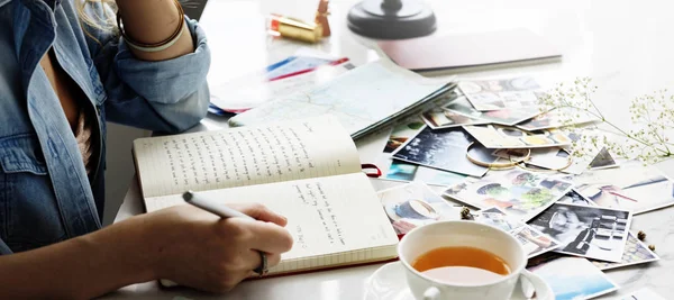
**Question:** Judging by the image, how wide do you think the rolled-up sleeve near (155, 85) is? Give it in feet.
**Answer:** Approximately 0.4 ft.

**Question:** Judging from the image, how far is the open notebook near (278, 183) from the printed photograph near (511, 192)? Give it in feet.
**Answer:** Approximately 0.7 ft.

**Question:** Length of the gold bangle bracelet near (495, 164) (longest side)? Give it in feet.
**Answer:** Approximately 0.2 ft.

